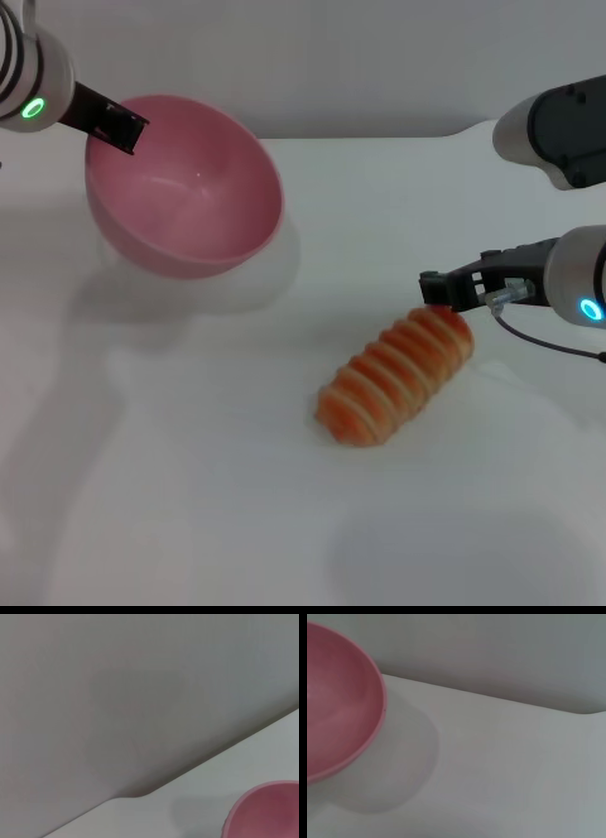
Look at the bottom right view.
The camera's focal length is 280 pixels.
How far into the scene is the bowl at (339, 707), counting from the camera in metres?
about 0.345m
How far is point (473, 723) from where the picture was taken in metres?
about 0.391m
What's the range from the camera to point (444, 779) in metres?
about 0.333m
